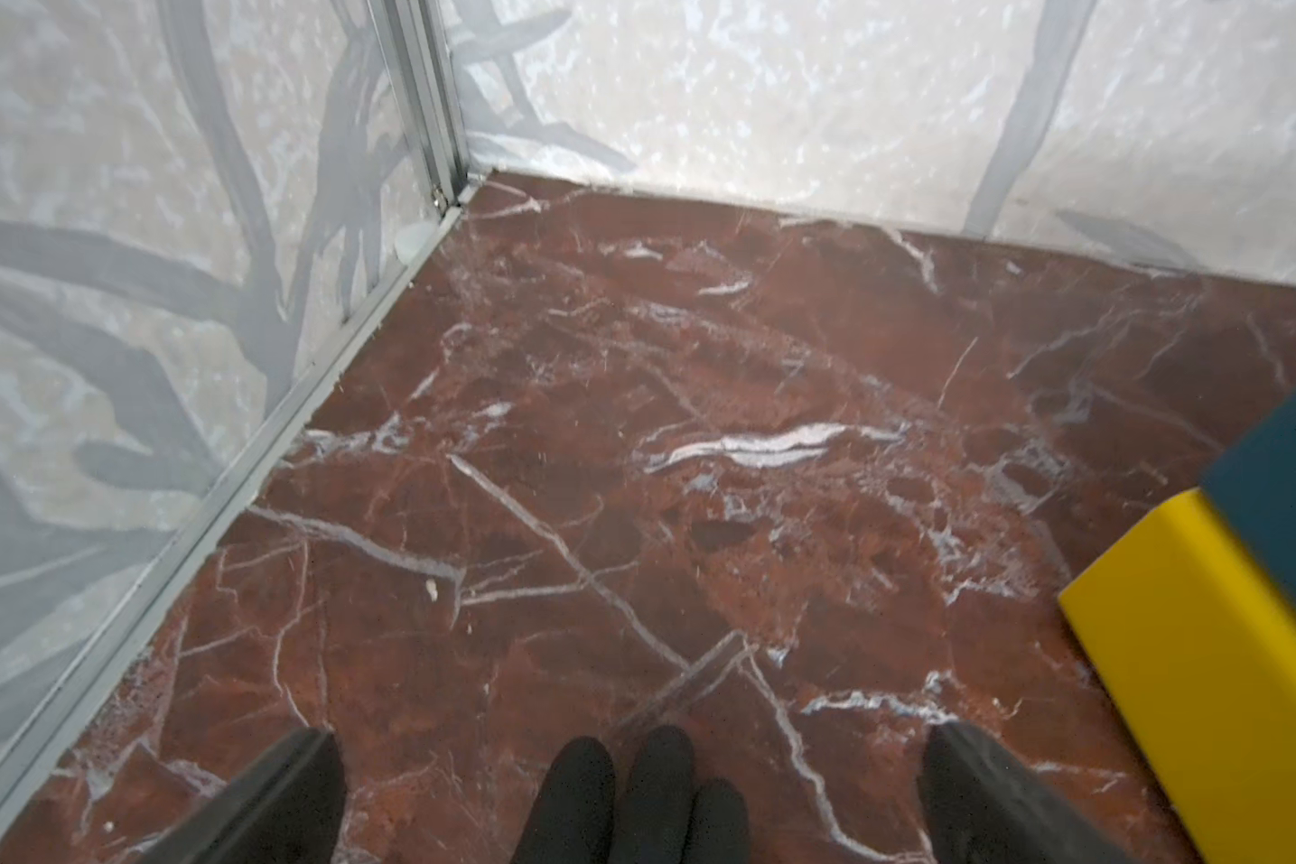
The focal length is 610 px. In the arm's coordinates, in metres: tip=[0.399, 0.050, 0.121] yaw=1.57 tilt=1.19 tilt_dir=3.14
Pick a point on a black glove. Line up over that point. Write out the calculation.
Black glove: pixel (613, 820)
Spot straight below the gripper: (631, 859)
Gap right in the image ≈ -0.005 m
Gap up in the image ≈ 0.010 m
Image right, in the arm's axes = (cos(yaw), sin(yaw)) = (cos(1.57), sin(1.57)) = (0.001, 1.000)
Image up, in the arm's axes = (-sin(yaw), cos(yaw)) = (-1.000, 0.001)
Move = gap right * image right + gap up * image up = -0.005 * (0.001, 1.000) + 0.010 * (-1.000, 0.001) = (-0.010, -0.005) m
New position = tip + move = (0.399, 0.050) + (-0.010, -0.005) = (0.389, 0.045) m
Distance to move = sqrt((-0.010)^2 + (-0.005)^2) = 0.011 m
Lined up already (within 0.02 m)? 0.011 < 0.02, so yes
